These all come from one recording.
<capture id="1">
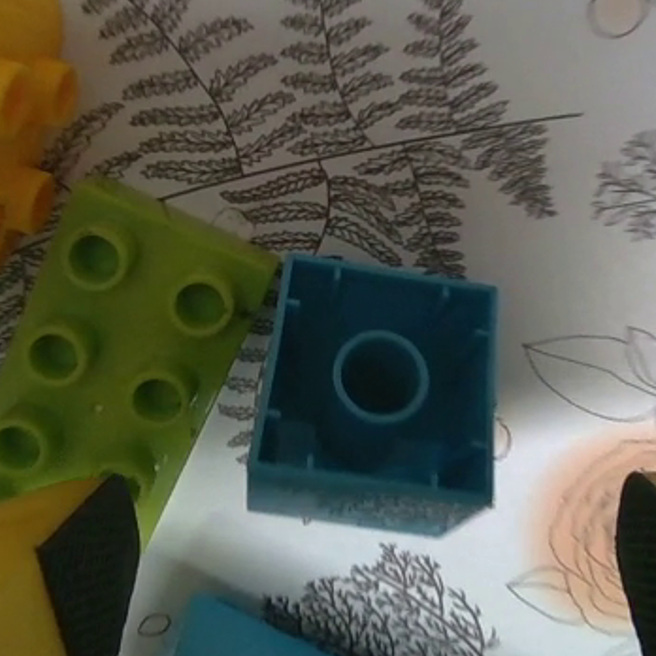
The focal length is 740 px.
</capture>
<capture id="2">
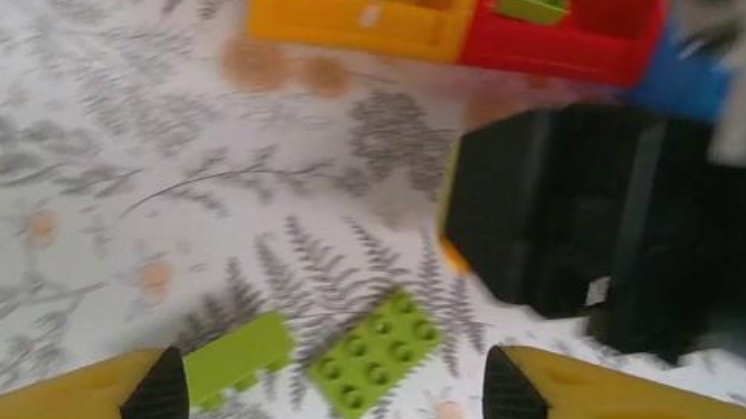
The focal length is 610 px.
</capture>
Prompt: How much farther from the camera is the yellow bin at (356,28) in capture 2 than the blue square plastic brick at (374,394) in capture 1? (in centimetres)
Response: 21.6 cm

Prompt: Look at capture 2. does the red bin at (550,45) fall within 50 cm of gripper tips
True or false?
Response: True

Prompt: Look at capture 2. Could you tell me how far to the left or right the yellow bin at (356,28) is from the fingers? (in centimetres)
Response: Right 1.5 cm

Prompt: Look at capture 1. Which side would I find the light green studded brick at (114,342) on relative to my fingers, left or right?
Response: Left

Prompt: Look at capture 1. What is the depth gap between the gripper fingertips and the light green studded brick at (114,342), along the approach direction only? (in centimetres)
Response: 2.2 cm

